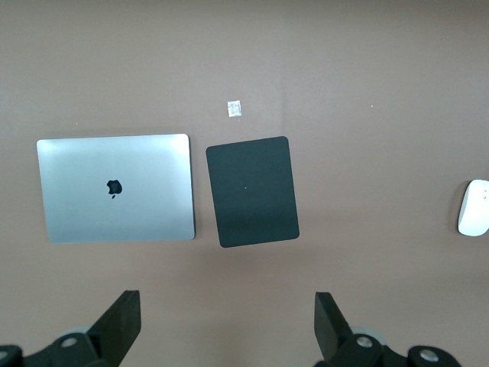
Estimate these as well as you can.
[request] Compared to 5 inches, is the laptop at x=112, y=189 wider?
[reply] Yes
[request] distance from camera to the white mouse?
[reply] Roughly 22.7 inches.
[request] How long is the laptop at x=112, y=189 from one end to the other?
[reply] I'd guess 12.0 inches.
